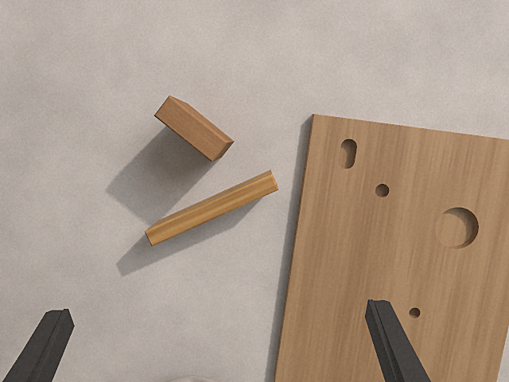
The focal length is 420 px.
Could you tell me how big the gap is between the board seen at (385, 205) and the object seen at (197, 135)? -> 4 cm
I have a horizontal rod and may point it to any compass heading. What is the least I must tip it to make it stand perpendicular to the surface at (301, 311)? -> 90 degrees
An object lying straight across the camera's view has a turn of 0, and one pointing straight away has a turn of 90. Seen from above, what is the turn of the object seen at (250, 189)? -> 24 degrees
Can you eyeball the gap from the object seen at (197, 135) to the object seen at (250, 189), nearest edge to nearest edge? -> 2 cm
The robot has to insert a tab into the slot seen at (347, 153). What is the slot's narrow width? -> 1 cm
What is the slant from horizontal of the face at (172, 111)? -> 0 degrees
